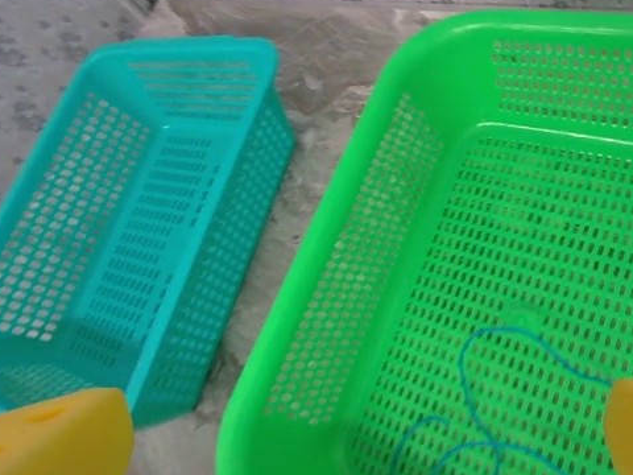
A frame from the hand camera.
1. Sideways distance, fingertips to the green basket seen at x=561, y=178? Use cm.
From here, 15.1 cm right.
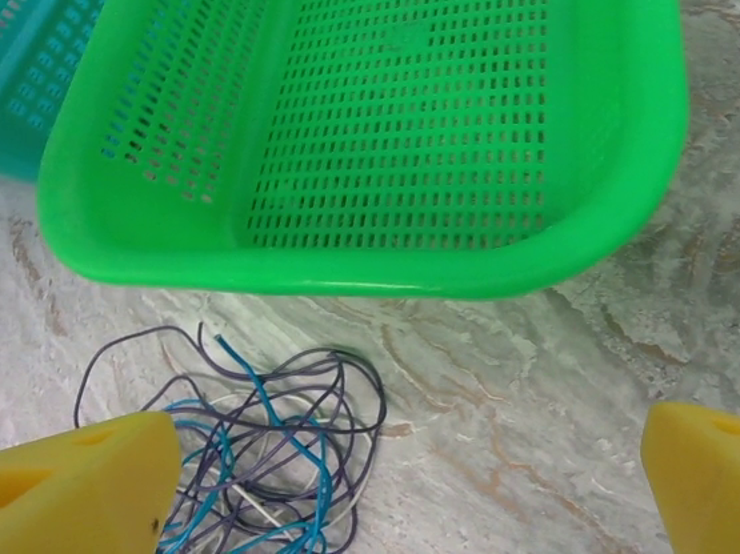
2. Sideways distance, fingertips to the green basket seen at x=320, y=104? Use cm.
From here, 5.2 cm left.
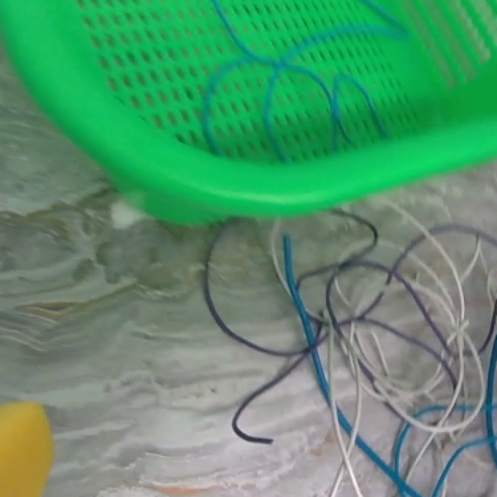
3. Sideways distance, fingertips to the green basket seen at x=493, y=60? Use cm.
From here, 10.2 cm right.
